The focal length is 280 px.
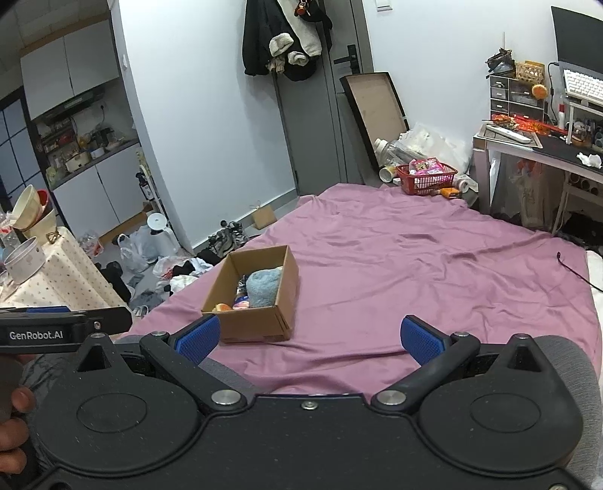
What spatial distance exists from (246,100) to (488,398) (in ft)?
6.203

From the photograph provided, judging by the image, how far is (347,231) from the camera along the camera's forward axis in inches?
30.97

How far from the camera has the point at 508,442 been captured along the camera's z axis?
0.034 m

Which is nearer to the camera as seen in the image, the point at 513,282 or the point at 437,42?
the point at 513,282

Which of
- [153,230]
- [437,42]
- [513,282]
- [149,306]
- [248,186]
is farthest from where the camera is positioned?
[248,186]

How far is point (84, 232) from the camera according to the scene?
2.020m

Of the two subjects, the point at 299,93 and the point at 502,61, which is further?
the point at 299,93

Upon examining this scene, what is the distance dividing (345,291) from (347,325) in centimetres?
9.7

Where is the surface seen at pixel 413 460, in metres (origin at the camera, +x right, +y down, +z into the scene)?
(0.019, 0.038, 0.037)

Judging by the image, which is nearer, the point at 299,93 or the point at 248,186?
the point at 299,93

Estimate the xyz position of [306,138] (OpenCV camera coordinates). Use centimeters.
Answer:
(-2.1, -74.4, 180.3)

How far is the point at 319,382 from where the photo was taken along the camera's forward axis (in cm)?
42.2

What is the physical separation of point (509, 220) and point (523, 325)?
0.808 meters

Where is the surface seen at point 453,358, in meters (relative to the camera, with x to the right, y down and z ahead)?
(0.043, 0.033, 0.071)

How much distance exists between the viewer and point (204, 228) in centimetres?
169.7

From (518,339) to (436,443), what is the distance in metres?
0.057

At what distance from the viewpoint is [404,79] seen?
1.117 metres

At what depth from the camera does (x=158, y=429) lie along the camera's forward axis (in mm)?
41

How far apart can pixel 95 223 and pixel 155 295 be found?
4.613 ft

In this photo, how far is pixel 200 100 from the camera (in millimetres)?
1394

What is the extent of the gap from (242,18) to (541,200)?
1.910 metres

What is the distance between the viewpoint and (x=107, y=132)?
6.890 feet

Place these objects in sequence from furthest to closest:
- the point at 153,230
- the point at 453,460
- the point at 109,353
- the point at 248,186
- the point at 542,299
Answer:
the point at 248,186, the point at 153,230, the point at 542,299, the point at 109,353, the point at 453,460
